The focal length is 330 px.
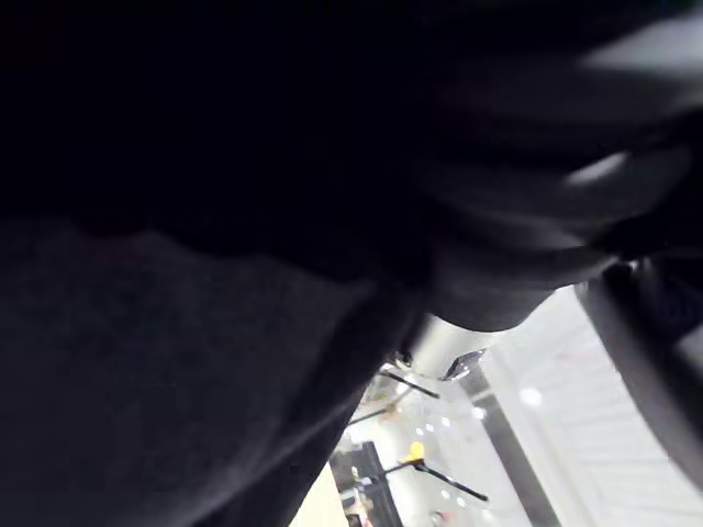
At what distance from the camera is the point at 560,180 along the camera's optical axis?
0.05m

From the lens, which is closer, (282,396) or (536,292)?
(282,396)

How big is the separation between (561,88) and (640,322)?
0.199 feet

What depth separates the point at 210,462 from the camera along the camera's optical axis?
0.06 m

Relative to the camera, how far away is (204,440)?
0.06m

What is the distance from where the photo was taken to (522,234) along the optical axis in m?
0.06

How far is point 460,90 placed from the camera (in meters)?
0.05

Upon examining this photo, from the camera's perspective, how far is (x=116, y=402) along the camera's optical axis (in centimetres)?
5.8

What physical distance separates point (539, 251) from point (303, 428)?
0.195 feet

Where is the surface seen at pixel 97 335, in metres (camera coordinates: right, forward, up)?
(-0.047, 0.059, -0.011)

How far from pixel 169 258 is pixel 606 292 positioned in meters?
0.10

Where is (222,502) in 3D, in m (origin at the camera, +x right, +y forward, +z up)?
(-0.026, 0.063, -0.043)

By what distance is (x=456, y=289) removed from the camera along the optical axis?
87 millimetres

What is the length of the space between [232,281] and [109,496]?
0.127 feet

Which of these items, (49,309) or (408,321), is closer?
(49,309)

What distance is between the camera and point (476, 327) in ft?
0.37

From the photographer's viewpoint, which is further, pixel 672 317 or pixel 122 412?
pixel 672 317

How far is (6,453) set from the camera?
1.66 inches

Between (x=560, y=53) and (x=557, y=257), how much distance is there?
0.04 m

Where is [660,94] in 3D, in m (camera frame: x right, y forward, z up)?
(0.055, 0.060, 0.033)
